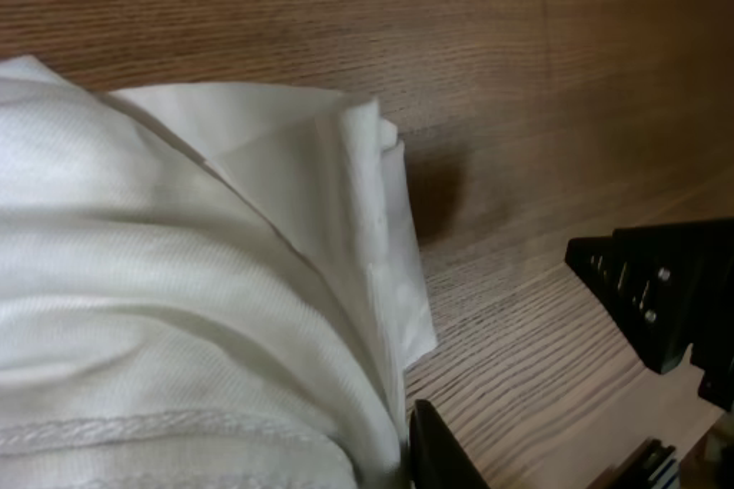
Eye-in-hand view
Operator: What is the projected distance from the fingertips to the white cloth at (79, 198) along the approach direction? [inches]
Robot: 3.6 in
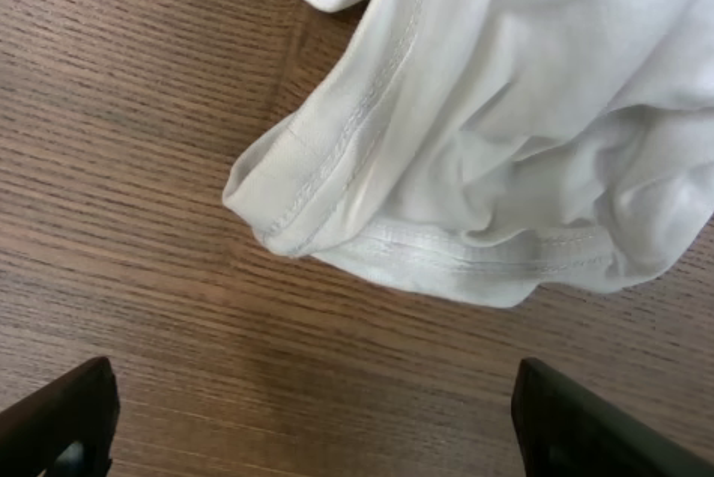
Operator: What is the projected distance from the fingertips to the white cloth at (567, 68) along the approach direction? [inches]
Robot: 1.5 in
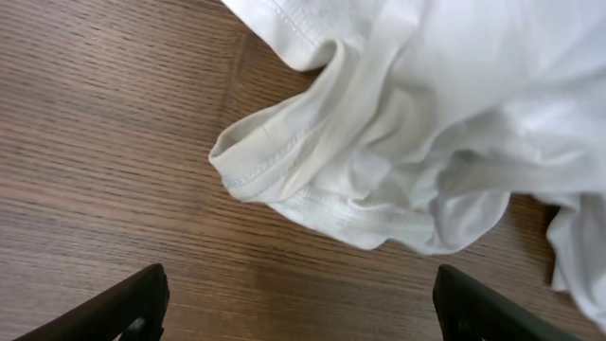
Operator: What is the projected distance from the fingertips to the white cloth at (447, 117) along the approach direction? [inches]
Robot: 2.5 in
